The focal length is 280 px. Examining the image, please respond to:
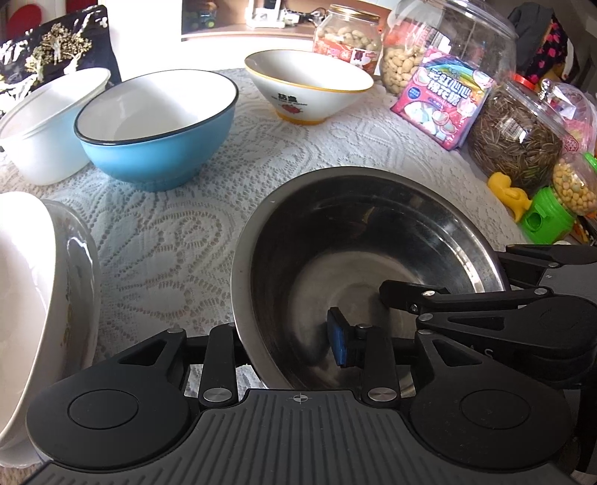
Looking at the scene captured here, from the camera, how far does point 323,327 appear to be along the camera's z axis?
16.3 cm

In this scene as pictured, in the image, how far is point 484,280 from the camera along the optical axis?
15.7cm

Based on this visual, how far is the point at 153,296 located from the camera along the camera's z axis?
0.541 feet

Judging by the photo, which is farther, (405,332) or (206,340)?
(405,332)

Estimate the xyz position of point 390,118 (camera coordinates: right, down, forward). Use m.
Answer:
(0.139, -0.194, 0.376)

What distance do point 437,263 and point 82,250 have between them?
0.237m

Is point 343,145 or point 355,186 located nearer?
point 355,186

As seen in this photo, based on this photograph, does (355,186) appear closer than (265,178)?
Yes

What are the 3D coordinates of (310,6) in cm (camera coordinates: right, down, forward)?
(8.0, -169.5, 142.4)

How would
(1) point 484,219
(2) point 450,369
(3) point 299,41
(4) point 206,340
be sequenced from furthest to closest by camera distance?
(3) point 299,41 → (1) point 484,219 → (4) point 206,340 → (2) point 450,369

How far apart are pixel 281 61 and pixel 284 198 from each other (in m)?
0.283

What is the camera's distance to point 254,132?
0.292 metres

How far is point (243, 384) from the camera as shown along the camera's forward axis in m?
0.144

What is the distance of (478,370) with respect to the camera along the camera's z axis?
62mm

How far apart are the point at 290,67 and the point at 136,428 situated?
1.314 feet

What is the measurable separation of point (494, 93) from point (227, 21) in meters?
1.788

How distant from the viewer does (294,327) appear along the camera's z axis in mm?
157

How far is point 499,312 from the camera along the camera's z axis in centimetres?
9.4

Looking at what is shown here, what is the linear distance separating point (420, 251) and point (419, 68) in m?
0.344

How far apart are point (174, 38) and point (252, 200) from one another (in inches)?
60.26

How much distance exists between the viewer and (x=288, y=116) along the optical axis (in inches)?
12.02

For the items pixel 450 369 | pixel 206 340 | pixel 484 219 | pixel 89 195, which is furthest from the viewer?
pixel 484 219

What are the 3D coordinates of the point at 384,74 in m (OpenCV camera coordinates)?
(0.165, -0.332, 0.448)
